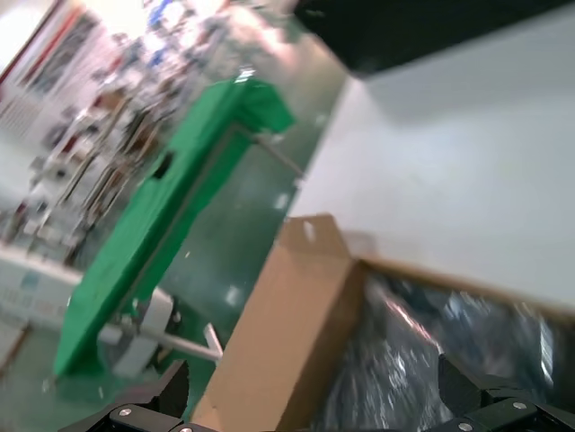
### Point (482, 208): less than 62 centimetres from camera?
Yes.

